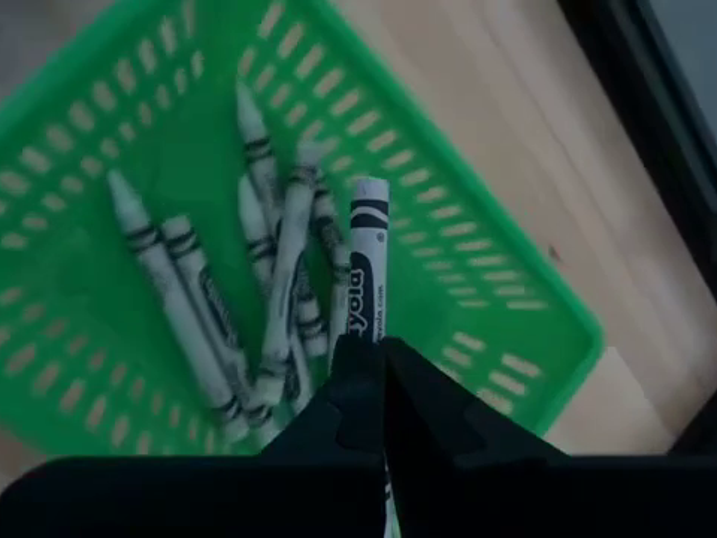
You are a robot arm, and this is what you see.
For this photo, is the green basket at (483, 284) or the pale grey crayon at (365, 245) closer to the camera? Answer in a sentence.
It looks like the pale grey crayon is nearer.
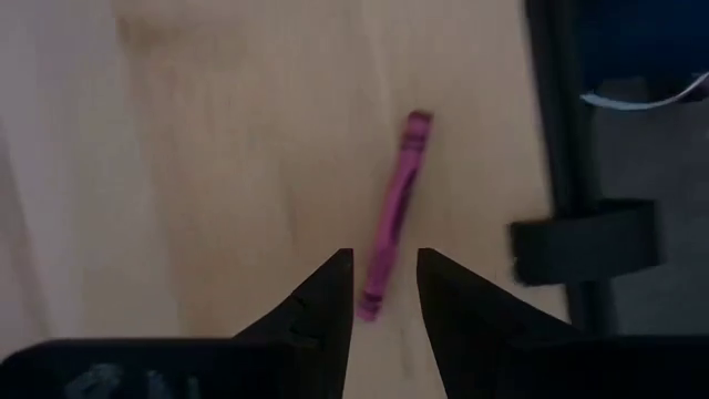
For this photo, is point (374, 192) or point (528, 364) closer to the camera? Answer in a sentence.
It looks like point (528, 364) is nearer.
